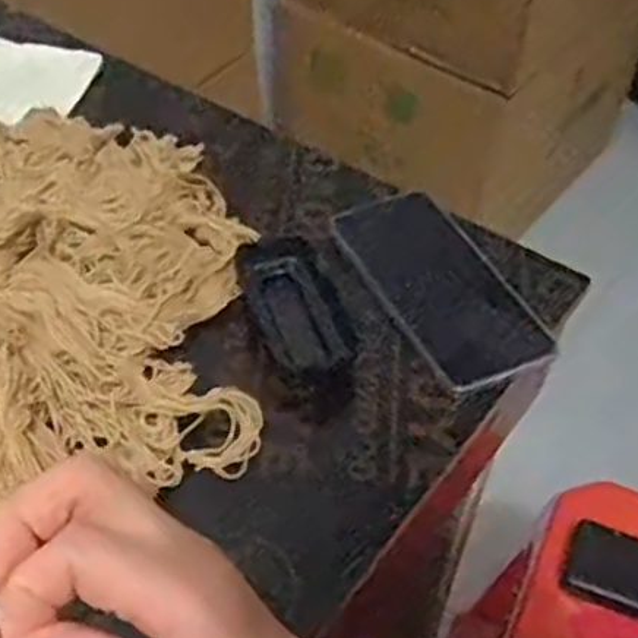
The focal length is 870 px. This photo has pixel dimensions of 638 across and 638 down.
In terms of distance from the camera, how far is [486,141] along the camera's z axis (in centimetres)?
153.5

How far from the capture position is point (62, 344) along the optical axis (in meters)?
0.486

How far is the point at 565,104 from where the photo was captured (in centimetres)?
133.0

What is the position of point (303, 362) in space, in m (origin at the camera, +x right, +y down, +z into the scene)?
(-0.010, 0.028, 0.526)

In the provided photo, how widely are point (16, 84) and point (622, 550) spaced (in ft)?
2.271

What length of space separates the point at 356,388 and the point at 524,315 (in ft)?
0.403

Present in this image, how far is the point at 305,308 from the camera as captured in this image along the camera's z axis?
555 millimetres

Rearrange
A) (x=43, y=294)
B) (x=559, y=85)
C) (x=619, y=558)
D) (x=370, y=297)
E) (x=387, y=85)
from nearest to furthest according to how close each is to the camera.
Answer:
(x=43, y=294) < (x=370, y=297) < (x=619, y=558) < (x=559, y=85) < (x=387, y=85)

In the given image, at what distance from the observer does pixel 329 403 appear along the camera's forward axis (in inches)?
20.07

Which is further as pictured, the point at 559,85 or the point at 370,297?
the point at 559,85

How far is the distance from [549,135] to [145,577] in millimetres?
1293

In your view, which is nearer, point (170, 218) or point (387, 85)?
point (170, 218)

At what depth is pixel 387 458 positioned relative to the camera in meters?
0.490

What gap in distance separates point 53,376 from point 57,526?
0.227 meters

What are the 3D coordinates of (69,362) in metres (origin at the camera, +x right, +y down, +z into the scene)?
(-0.140, 0.025, 0.482)

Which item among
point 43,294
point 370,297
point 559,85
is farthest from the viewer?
point 559,85

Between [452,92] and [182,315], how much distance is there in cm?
106.9

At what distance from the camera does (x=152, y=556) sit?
0.257 metres

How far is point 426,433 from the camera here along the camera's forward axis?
49.9 cm

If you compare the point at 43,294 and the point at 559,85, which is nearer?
the point at 43,294

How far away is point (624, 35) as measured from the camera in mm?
1096

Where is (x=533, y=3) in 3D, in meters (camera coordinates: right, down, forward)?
(0.269, -0.392, 1.160)

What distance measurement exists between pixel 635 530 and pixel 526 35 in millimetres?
695
